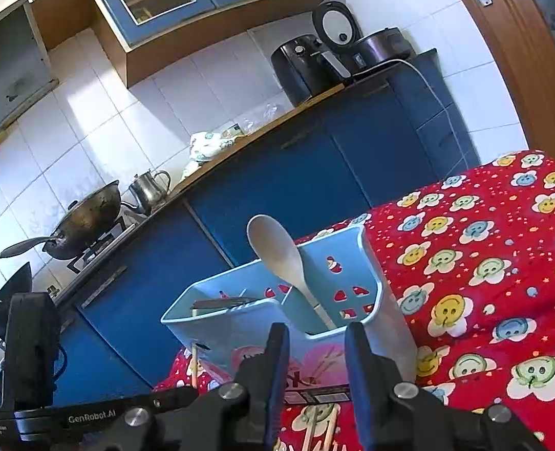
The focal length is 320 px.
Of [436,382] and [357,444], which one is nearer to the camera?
[357,444]

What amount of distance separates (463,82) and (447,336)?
4.525 ft

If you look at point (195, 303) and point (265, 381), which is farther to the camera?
point (195, 303)

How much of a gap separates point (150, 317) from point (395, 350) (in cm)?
66.8

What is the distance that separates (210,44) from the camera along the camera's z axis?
1262 millimetres

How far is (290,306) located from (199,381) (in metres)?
0.231

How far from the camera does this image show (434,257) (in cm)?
28.5

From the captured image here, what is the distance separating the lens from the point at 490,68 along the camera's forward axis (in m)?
0.987

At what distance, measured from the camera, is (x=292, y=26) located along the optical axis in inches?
56.17

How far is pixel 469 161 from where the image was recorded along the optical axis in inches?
49.77

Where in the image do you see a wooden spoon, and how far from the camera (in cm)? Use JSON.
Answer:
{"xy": [277, 256], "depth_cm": 23.3}

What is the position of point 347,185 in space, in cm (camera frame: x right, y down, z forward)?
(21.6, -12.6, 95.5)

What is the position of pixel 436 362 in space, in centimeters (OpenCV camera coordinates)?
(12.3, 10.6, 20.6)

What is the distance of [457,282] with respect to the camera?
0.761ft

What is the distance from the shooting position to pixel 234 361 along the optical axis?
22.9 centimetres

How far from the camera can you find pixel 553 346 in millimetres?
132

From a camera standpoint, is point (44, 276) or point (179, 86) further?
point (179, 86)

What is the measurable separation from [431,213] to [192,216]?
56.8 cm
